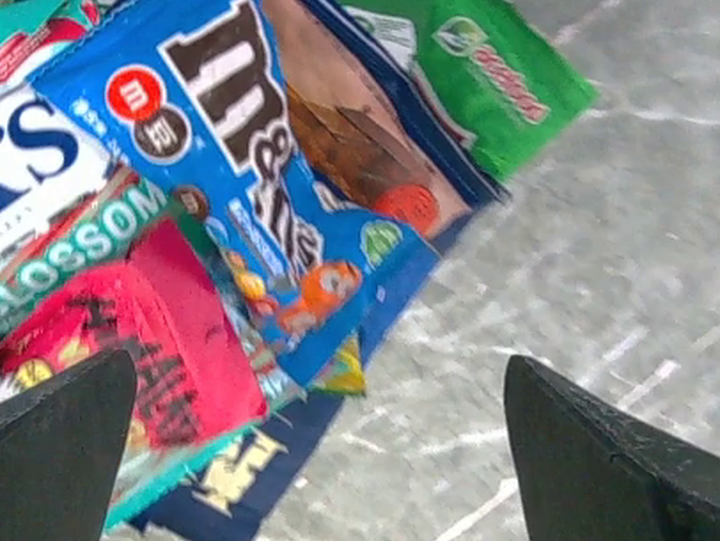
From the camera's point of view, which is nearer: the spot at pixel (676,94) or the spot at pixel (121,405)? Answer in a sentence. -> Of the spot at pixel (676,94) and the spot at pixel (121,405), the lower depth value goes to the spot at pixel (121,405).
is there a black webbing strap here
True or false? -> false
